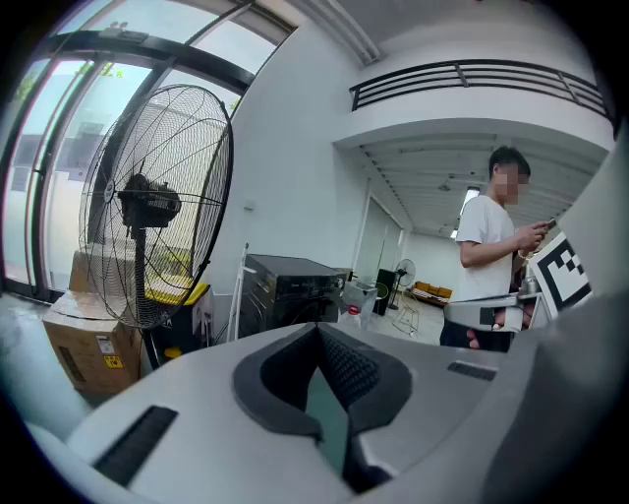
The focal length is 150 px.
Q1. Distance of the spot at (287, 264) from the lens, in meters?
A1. 0.985 meters

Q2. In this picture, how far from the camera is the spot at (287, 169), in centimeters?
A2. 136.1 centimeters

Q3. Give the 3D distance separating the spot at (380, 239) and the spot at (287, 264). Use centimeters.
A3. 341.1 centimeters

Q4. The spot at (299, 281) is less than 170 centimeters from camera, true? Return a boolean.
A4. true

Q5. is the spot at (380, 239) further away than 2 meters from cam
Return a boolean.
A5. true

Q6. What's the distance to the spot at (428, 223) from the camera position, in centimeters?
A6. 431.0 centimeters

